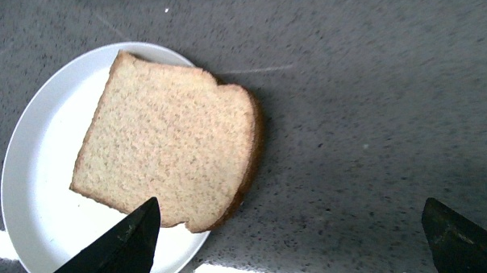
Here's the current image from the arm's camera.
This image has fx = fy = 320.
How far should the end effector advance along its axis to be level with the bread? 10.3 centimetres from the fingertips.
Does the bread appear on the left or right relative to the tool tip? From what I can see, left.
